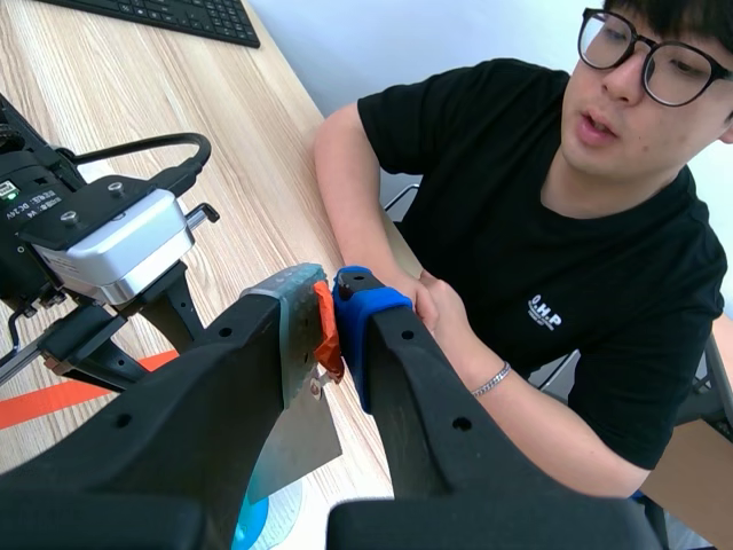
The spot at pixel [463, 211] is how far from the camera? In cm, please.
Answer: Around 61.8 cm.
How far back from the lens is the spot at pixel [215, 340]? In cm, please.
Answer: Around 8.6 cm.
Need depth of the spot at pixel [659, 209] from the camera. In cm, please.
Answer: Around 50.6 cm.
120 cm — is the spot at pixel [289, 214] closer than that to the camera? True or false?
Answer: True.
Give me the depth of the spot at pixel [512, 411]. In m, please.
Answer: Around 0.520 m.
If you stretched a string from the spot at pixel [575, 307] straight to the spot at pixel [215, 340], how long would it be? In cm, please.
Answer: Around 56.2 cm.
